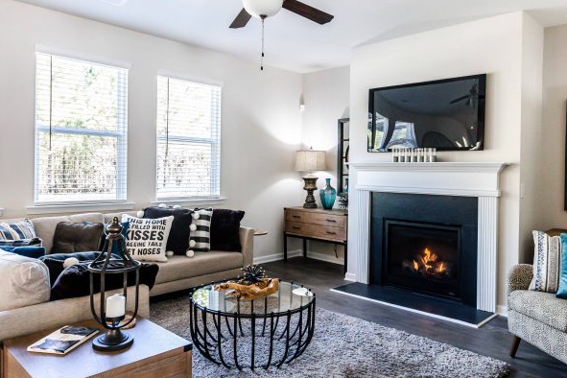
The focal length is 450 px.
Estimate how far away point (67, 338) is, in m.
1.83
